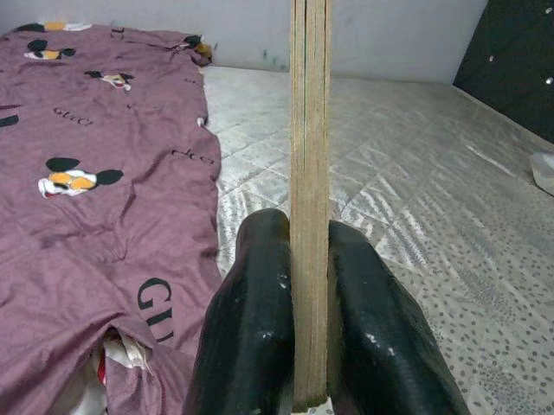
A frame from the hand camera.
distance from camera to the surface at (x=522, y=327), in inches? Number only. 20
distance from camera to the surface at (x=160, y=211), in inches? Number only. 22
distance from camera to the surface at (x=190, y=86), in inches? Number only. 41
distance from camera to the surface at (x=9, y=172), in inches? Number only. 24
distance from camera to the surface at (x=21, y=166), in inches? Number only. 25
